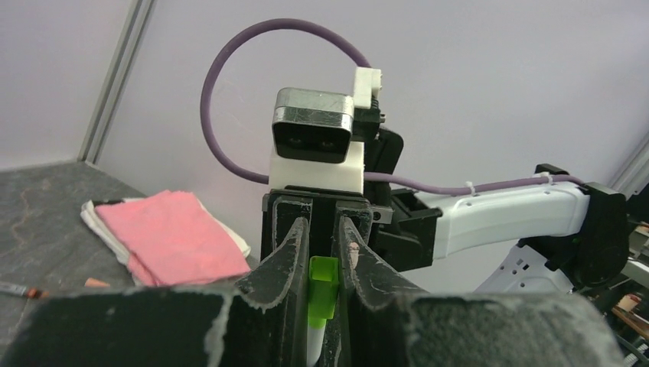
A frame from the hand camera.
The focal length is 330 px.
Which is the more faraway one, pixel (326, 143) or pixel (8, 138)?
pixel (8, 138)
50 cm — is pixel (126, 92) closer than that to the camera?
no
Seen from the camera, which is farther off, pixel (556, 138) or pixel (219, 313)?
pixel (556, 138)
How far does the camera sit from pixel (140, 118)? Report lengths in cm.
74.5 cm
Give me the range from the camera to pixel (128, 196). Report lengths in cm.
69.0 cm
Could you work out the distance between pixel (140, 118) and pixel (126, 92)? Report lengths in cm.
6.5 cm
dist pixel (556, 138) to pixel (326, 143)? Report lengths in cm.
65.1 cm
